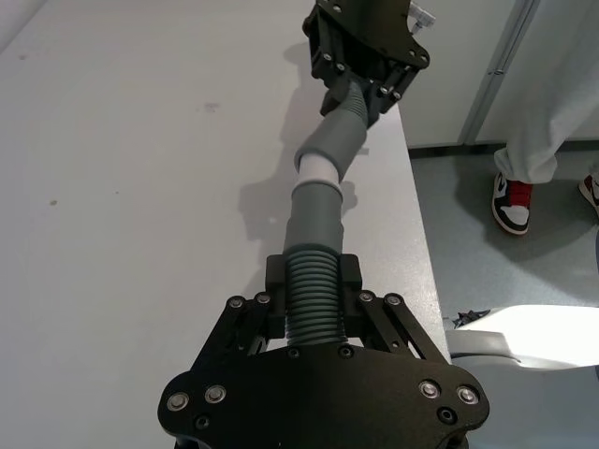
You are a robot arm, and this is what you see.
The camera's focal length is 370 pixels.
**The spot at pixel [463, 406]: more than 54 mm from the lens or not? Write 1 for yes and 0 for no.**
1

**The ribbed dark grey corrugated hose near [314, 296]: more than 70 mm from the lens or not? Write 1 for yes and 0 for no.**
1

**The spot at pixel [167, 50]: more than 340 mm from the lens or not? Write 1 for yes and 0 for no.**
1

